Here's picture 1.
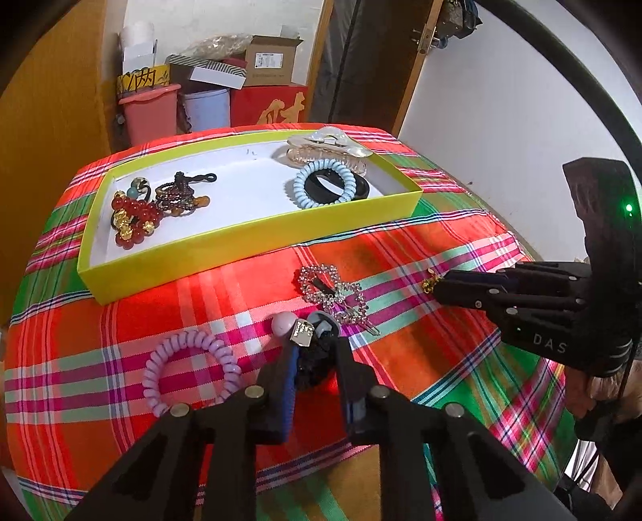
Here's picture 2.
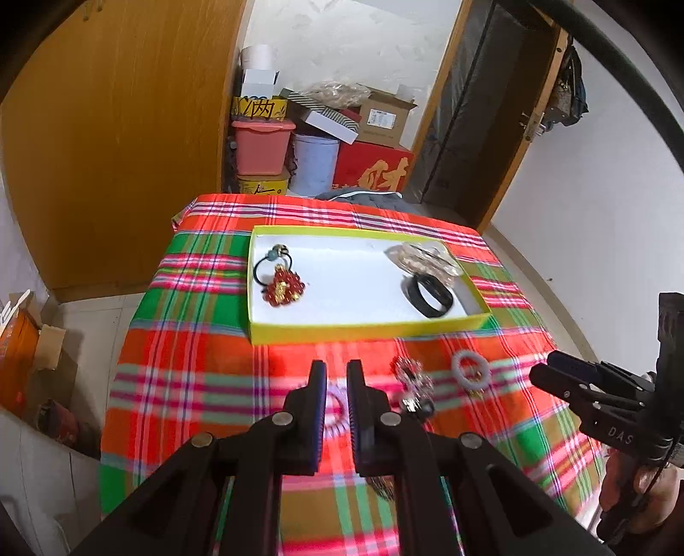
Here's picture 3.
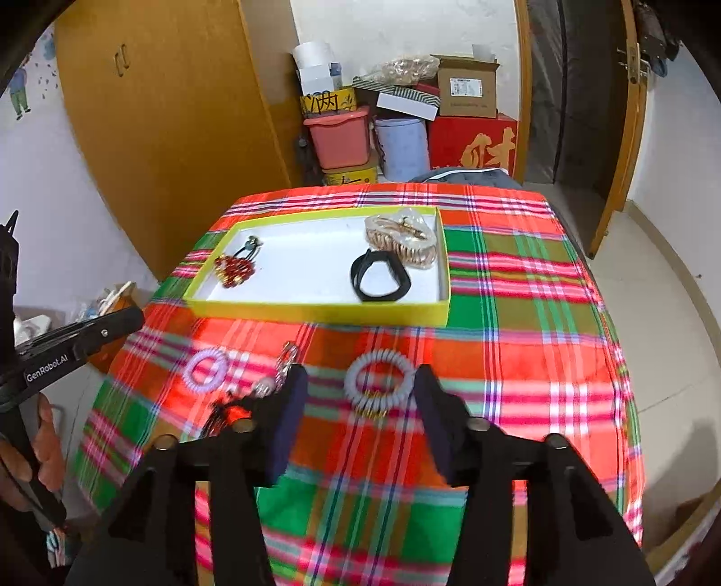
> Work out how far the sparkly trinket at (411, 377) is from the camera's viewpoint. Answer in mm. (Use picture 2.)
237 mm
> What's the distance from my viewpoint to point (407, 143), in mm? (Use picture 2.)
1223 mm
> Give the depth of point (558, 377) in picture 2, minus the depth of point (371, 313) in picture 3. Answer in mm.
-100 mm
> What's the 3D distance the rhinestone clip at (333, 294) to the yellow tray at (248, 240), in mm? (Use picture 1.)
62 mm
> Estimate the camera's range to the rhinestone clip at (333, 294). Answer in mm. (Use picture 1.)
147 mm
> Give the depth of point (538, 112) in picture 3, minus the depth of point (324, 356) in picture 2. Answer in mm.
818 mm
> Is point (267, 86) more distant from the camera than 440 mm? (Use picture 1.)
Yes
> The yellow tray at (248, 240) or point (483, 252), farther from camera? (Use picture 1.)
Point (483, 252)
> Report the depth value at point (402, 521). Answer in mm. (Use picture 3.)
139 mm
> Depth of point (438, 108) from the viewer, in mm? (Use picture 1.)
1374 mm
